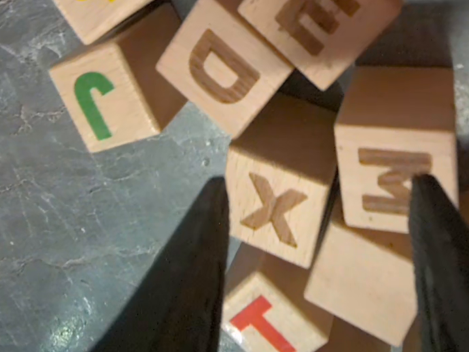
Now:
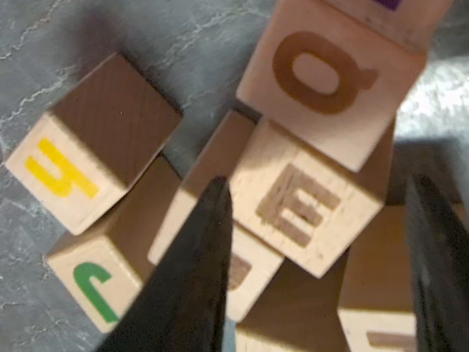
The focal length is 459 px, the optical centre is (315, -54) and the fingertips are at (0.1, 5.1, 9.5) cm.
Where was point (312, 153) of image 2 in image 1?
out of view
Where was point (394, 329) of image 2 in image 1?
[387, 145]
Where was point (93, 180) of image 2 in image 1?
out of view
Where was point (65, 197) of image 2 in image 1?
[83, 0]
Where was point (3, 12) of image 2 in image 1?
out of view
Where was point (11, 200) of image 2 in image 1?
[1, 43]
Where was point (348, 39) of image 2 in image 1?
out of view
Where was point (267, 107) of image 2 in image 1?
out of view
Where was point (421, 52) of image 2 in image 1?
out of view
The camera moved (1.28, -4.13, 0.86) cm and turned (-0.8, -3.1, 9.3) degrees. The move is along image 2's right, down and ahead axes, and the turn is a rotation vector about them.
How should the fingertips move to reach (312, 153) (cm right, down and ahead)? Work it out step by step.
Match in image 1: out of view, so can't triangulate
Depth by eye ≈ 9.8 cm
Right of the camera ≈ -0.1 cm
Down from the camera ≈ 4.1 cm
Offset = (right, down, depth) - fingertips = (-0.1, 4.1, 9.8) - (0.1, 5.1, 9.5) = (-0.2, -1.0, 0.3) cm
If I closed now, would that point be between the fingertips? maybe
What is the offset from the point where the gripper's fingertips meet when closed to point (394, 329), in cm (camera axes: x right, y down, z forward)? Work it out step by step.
Match in image 1: (387, 145)
Lens distortion: small
With the camera's turn undone = (387, 145) rotated by (0.8, 3.1, -9.3) degrees = (443, 123)
Disparity in y = 123 - 329 = -206 px
Pixels from centre = 123 - (-54) = 177 px
Depth = (focal length × move down - pixels from centre × move ahead) / disparity = (459 × (-4.13) - 177 × 0.86) / (-206) = (-1895.67 - 152.22) / (-206) = -2047.89 / (-206) = 9.9 cm
Right of the camera ≈ 1.7 cm
Down from the camera ≈ 7.7 cm
Offset = (right, down, depth) - fingertips = (1.7, 7.7, 9.9) - (0.1, 5.1, 9.5) = (1.6, 2.6, 0.4) cm
If I closed now, would that point be between the fingertips? no
